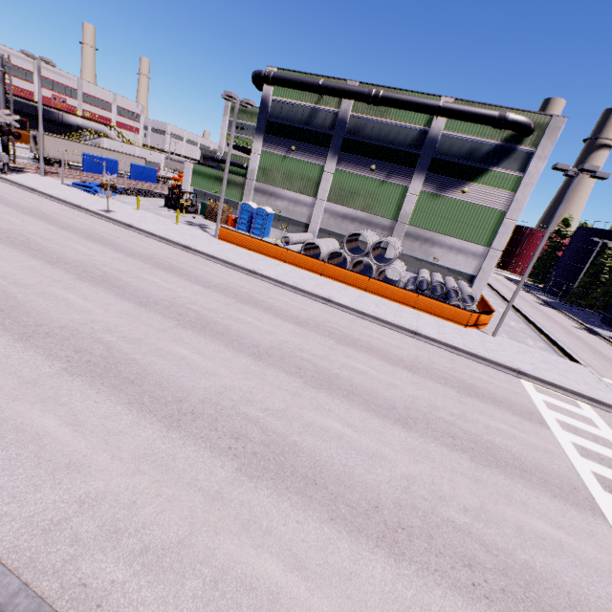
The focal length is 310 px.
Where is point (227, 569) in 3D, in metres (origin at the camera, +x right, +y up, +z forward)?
(-1.17, -3.91, 4.54)

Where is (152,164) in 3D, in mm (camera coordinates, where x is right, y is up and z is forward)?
(-39592, 36385, 78938)

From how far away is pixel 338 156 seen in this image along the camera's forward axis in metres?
28.2

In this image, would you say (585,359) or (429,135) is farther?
(429,135)

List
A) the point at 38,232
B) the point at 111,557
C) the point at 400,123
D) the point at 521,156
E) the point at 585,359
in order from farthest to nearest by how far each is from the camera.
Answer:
the point at 400,123
the point at 521,156
the point at 585,359
the point at 38,232
the point at 111,557

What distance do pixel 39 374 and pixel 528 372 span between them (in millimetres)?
18638

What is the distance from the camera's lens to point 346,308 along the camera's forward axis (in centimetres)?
1717

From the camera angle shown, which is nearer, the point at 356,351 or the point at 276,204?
the point at 356,351

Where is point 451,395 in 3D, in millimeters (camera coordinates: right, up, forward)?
(5376, -3296, 11281)

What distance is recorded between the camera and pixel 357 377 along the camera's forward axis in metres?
10.7

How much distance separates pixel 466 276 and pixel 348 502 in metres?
25.7

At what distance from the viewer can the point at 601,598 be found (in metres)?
5.64

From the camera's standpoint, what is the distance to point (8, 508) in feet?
14.9

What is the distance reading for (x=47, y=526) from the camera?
4457mm

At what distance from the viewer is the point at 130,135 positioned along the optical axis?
259 ft

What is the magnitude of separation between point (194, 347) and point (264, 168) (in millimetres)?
26285

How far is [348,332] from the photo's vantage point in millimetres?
14297

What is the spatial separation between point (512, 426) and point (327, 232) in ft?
77.5

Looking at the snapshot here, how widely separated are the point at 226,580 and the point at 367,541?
2.50m

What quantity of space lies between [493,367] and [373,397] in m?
8.59

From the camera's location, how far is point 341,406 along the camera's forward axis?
891 cm

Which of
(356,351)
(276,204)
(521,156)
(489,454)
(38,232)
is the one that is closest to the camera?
(489,454)

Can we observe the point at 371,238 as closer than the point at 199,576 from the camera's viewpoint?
No
